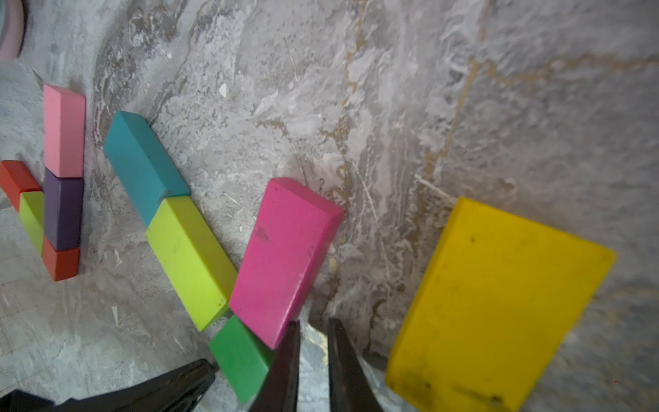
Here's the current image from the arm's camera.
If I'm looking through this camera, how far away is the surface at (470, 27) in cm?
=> Around 6.8 cm
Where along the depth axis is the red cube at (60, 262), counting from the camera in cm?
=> Around 20.2 cm
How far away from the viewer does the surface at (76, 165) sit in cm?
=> Around 18.5 cm
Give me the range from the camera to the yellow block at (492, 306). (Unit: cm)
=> Around 6.0 cm
